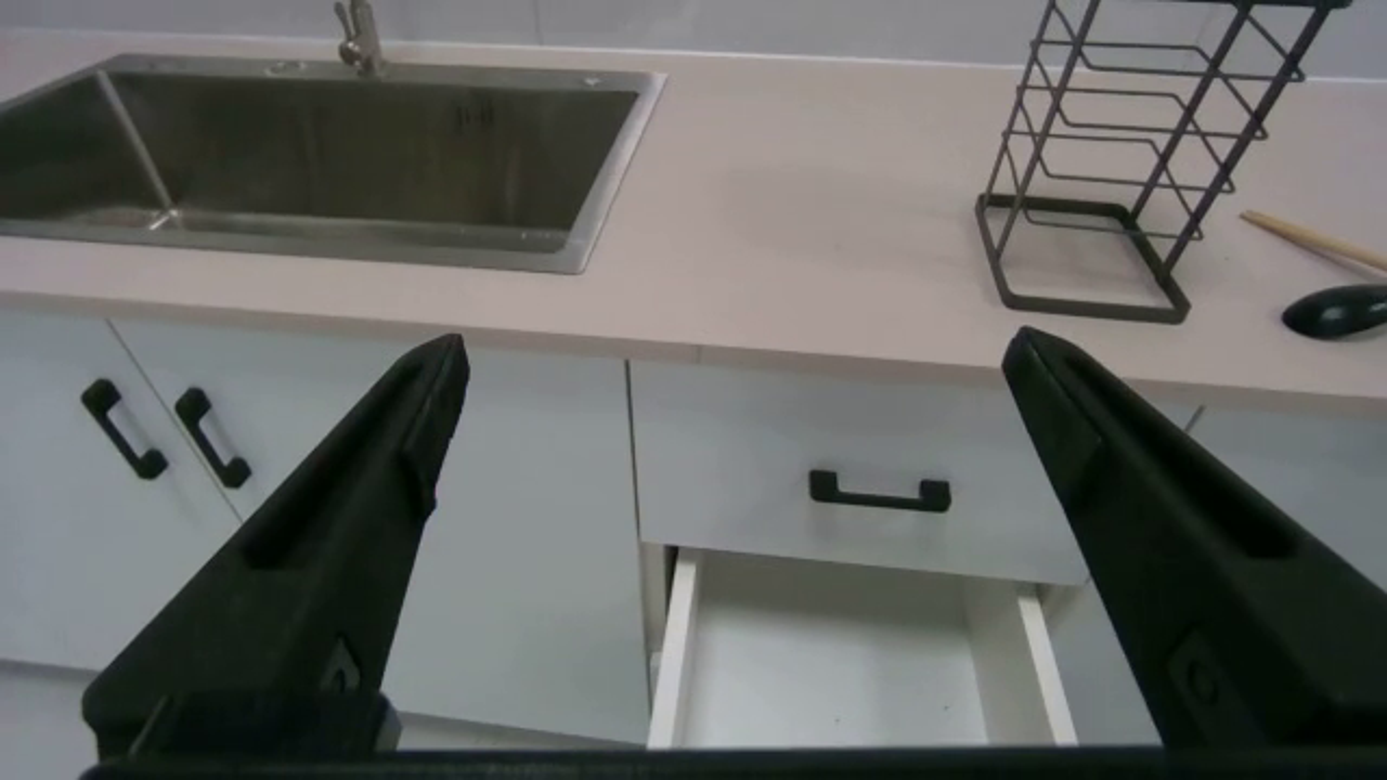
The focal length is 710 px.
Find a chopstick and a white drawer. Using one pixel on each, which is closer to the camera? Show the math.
Chopstick: pixel (1297, 235), depth: about 54.9 cm
White drawer: pixel (826, 653), depth: about 72.0 cm
Comparison: 54.9 < 72.0
Closer: chopstick
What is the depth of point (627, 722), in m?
0.827
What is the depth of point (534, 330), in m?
0.449
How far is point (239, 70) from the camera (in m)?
0.841
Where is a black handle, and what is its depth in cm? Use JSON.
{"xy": [232, 473], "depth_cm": 59.1}
